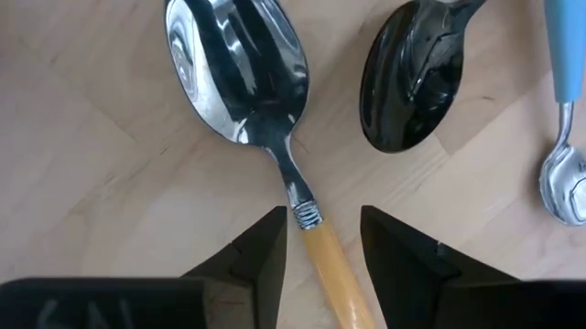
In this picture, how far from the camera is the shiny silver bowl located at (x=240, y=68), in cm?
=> 9.9
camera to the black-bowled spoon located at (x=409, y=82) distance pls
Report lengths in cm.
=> 9.5
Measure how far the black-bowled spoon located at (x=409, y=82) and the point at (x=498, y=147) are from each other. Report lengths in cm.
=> 7.9
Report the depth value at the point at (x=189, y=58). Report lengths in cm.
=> 9.6
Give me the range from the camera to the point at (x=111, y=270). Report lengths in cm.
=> 11.8
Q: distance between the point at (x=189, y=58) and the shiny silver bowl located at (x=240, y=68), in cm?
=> 1.7
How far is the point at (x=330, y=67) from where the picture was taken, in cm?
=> 11.3
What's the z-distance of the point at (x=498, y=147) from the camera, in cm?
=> 14.2
